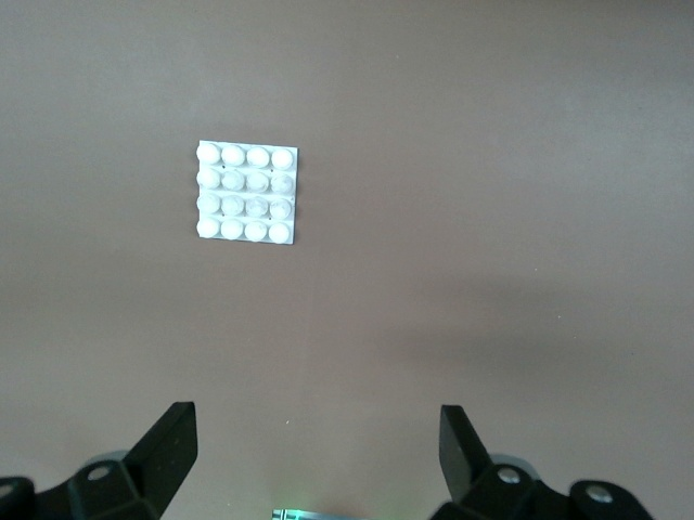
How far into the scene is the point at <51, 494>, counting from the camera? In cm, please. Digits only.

10.4

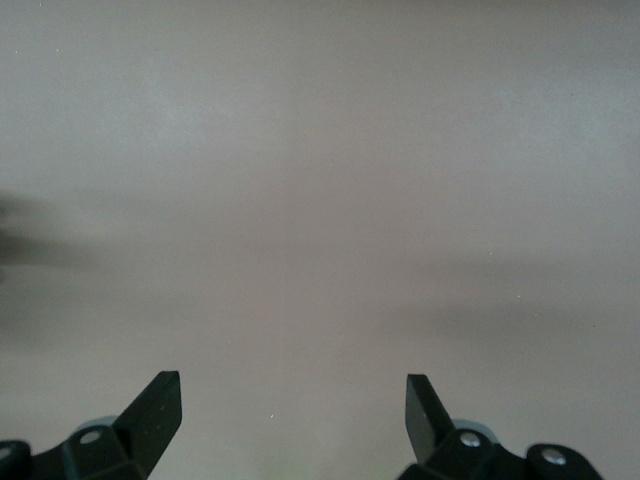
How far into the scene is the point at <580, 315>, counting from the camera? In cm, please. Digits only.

58.0

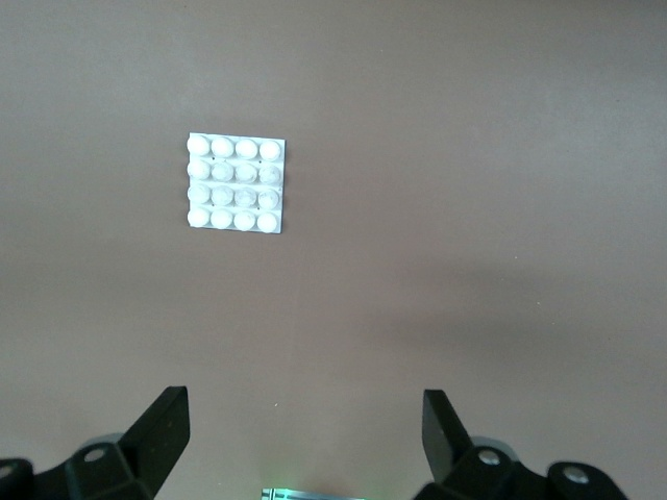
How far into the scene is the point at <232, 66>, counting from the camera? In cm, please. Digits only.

52.0

